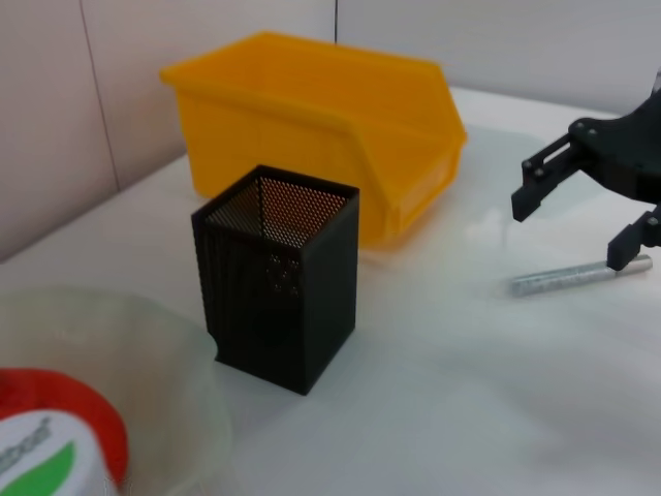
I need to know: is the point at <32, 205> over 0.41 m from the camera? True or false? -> True
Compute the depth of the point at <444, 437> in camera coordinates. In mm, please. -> 354 mm
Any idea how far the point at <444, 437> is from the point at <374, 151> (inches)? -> 11.8 in
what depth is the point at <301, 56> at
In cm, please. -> 58.1 cm
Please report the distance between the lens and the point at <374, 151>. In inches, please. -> 22.9 in
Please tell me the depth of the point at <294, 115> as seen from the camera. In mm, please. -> 455 mm
